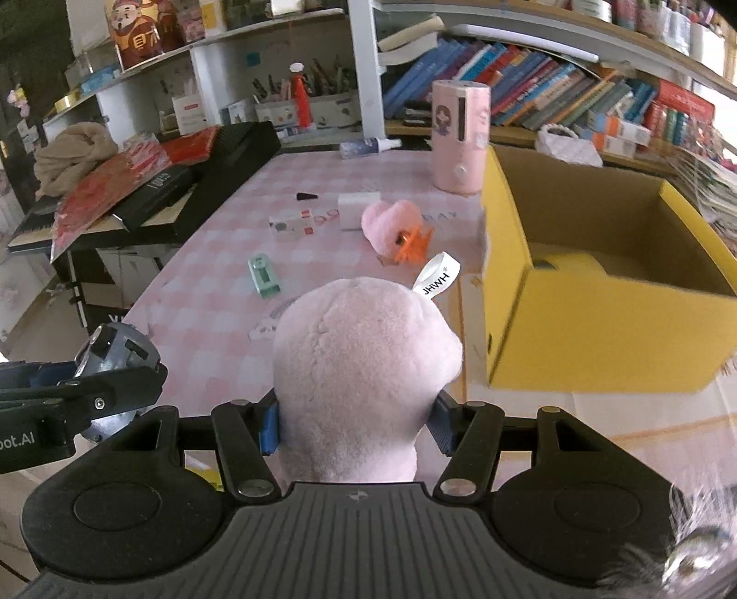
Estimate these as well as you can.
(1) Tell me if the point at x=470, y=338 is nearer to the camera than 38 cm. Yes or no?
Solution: yes
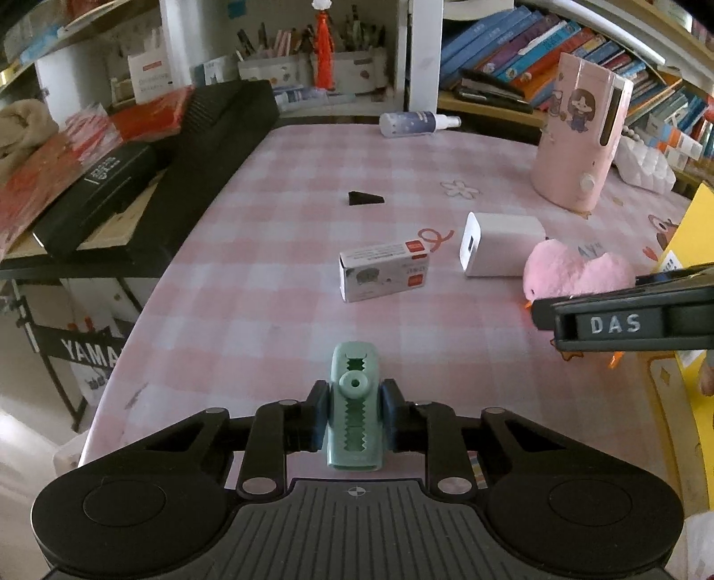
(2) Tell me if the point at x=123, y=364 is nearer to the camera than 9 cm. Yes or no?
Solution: no
